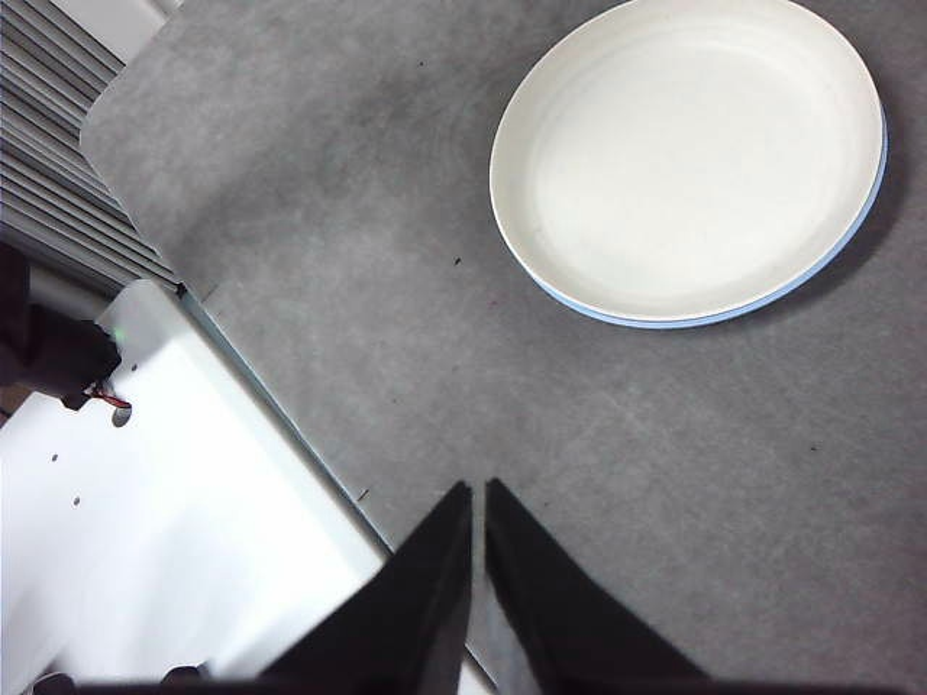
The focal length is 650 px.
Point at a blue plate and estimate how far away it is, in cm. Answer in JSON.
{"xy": [858, 217], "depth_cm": 30.5}
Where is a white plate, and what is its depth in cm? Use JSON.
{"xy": [684, 152], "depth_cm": 37.6}
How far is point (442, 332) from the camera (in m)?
0.409
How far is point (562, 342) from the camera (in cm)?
37.5
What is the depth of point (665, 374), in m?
0.344
